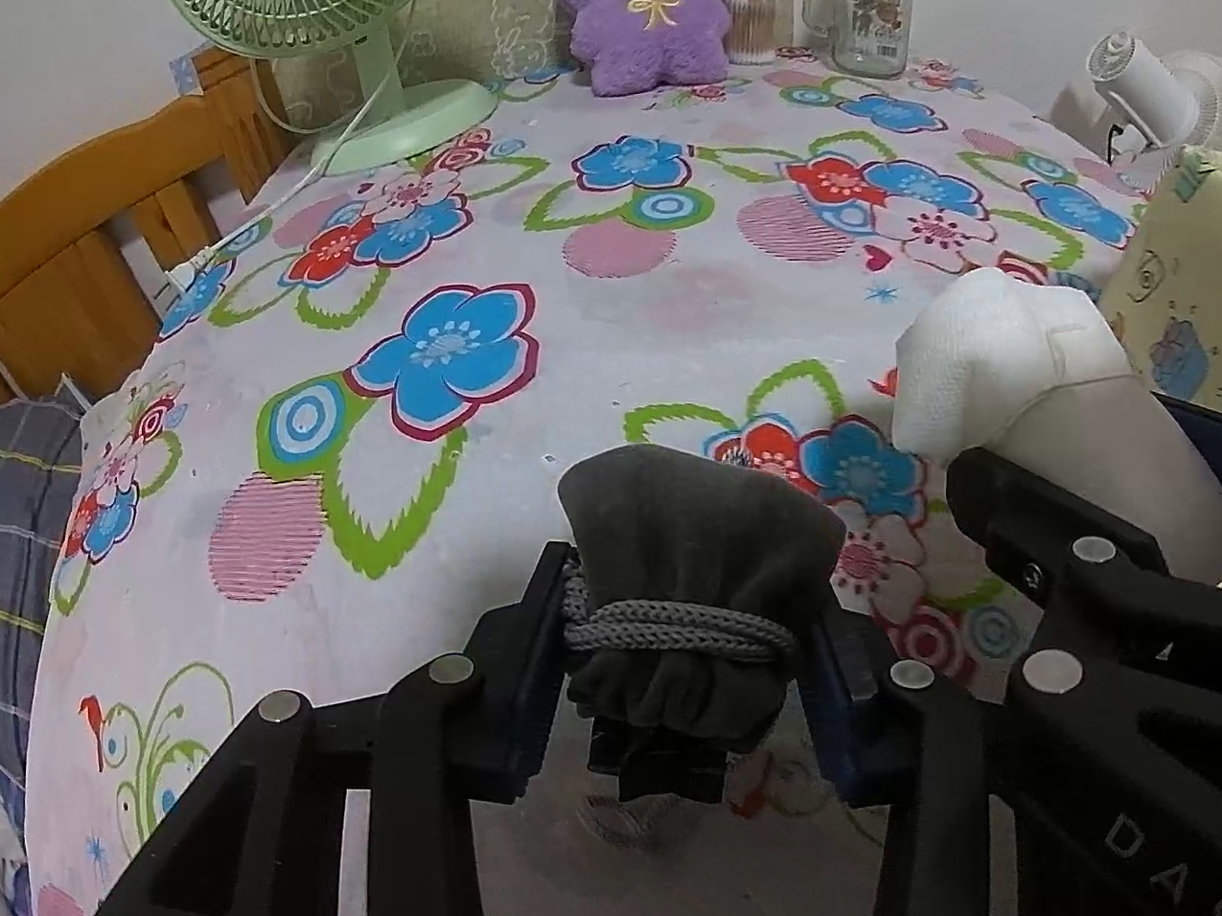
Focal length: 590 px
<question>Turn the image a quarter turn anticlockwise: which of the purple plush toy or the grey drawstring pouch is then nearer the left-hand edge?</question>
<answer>the purple plush toy</answer>
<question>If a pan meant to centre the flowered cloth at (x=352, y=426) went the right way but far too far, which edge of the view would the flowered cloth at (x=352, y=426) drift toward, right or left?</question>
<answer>right</answer>
